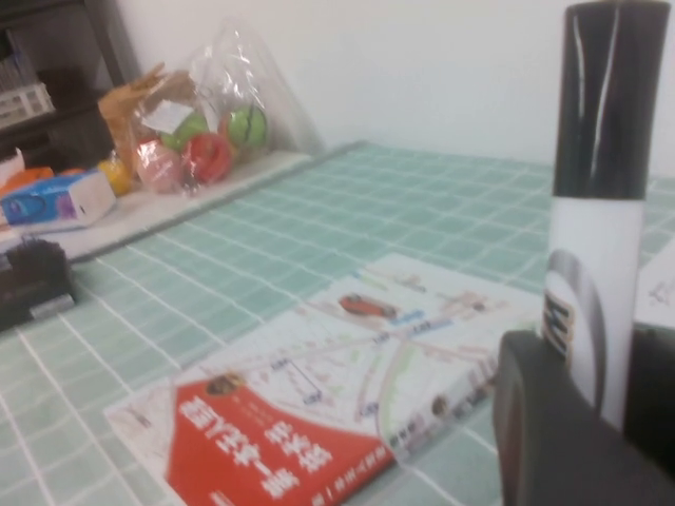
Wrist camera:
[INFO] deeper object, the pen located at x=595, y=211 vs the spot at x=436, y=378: The spot at x=436, y=378.
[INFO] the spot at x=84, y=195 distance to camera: 0.902 metres.
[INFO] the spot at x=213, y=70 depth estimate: 1.067 metres.
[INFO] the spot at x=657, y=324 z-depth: 0.416 metres.
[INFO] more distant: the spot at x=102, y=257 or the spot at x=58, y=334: The spot at x=102, y=257.
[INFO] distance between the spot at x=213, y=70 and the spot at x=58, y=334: 0.625 metres.
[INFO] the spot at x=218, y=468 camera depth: 0.340 metres.
